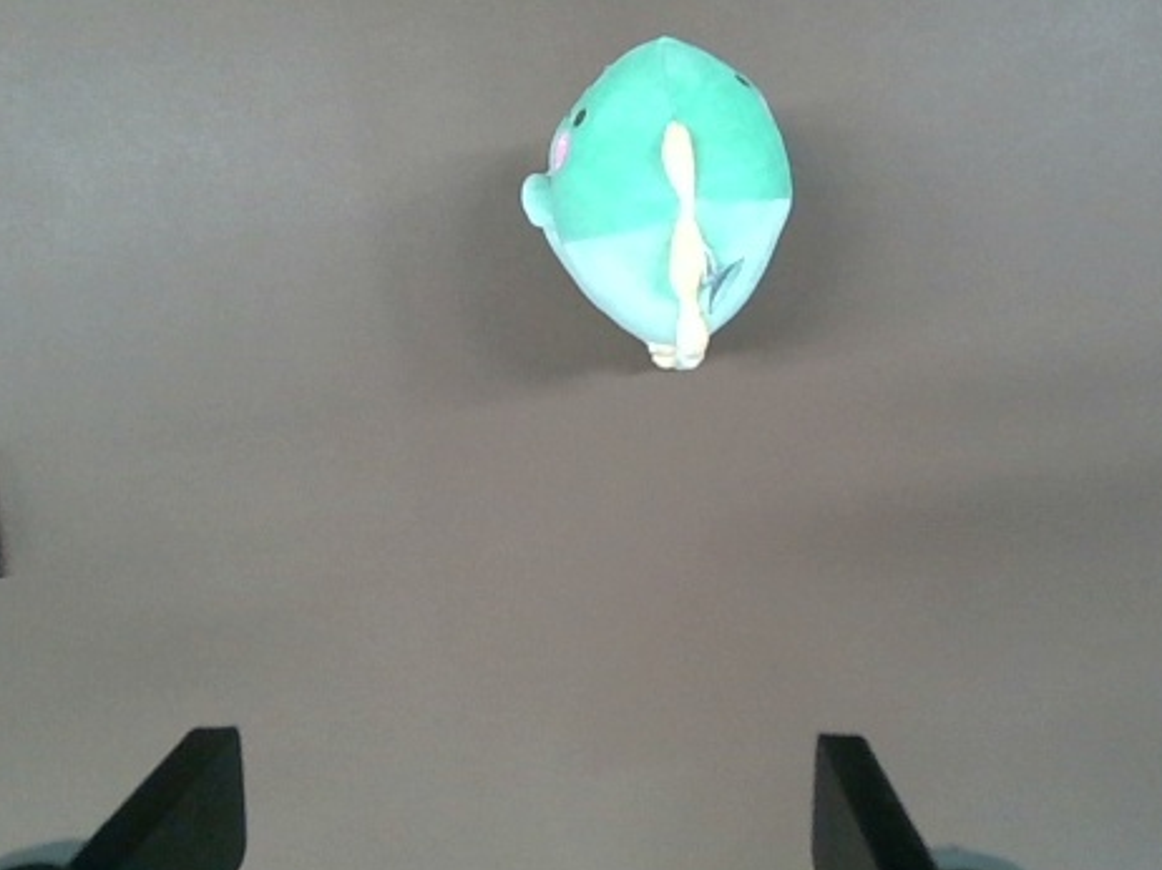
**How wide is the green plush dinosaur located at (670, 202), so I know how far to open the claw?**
106 mm

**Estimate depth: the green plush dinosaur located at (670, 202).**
383 mm

